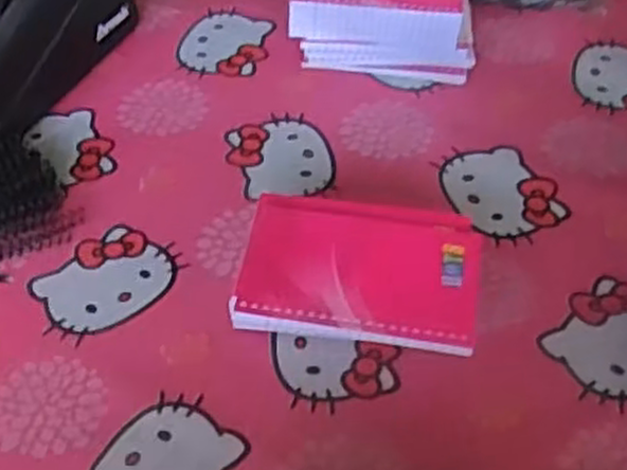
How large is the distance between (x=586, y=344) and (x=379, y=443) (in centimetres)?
14.2

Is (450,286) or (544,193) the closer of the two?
(450,286)

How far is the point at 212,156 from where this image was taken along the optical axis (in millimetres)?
607

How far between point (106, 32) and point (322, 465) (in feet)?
1.298

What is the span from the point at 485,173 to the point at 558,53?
155 millimetres

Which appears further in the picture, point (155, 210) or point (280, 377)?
point (155, 210)

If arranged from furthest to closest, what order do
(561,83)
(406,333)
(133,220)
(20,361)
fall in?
(561,83), (133,220), (20,361), (406,333)

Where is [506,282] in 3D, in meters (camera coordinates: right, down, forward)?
(0.124, 0.030, 0.531)

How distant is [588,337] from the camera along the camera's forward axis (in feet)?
1.648

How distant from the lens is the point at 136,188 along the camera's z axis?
585 millimetres

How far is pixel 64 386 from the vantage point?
486mm

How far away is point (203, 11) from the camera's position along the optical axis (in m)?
0.724

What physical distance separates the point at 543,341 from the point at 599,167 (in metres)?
0.161

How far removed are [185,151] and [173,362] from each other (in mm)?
181

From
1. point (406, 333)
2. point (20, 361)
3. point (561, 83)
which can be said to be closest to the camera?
point (406, 333)

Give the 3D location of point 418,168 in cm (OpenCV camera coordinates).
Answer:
(7.6, -4.8, 59.3)

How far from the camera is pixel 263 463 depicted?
453mm

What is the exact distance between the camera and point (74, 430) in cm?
46.8

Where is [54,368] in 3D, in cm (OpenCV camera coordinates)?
(-15.4, 8.0, 49.4)

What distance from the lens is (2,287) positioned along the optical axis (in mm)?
534

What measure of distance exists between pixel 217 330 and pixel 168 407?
0.057 m

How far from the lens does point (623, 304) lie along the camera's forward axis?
516 millimetres

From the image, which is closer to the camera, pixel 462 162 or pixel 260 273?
pixel 260 273
